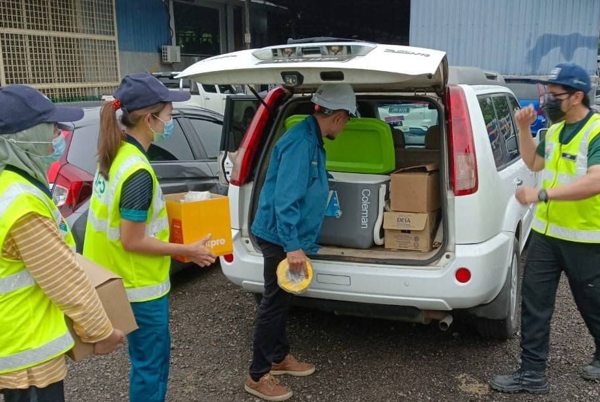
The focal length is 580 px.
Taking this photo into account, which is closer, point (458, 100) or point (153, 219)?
point (153, 219)

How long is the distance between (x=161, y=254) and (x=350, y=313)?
1.49 m

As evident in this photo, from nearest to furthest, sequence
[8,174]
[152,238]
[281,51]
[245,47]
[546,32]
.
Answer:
[8,174]
[152,238]
[281,51]
[546,32]
[245,47]

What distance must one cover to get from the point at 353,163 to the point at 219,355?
5.28ft

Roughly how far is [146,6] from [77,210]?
52.0 feet

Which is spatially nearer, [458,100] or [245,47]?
[458,100]

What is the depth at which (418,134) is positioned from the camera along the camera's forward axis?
4942mm

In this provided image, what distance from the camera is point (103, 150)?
8.06 feet

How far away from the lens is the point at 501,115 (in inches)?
174

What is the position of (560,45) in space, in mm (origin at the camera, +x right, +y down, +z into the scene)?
(7701, -4601, 17195)

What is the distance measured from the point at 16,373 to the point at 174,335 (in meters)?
2.27

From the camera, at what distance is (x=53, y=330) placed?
79.2 inches

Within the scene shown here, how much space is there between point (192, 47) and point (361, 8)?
36.4ft

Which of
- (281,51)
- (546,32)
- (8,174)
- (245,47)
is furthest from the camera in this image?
(245,47)

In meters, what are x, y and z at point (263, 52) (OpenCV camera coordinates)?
(-0.20, -0.83, 3.28)

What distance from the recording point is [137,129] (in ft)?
8.55

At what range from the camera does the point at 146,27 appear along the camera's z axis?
60.7 ft

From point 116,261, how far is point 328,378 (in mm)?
1624

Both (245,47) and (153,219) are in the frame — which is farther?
(245,47)

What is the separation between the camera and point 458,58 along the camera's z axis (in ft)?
59.3

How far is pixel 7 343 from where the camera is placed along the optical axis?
1937mm

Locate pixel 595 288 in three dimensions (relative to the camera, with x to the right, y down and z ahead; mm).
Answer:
(1666, 493, 3272)

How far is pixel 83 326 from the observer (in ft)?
6.66
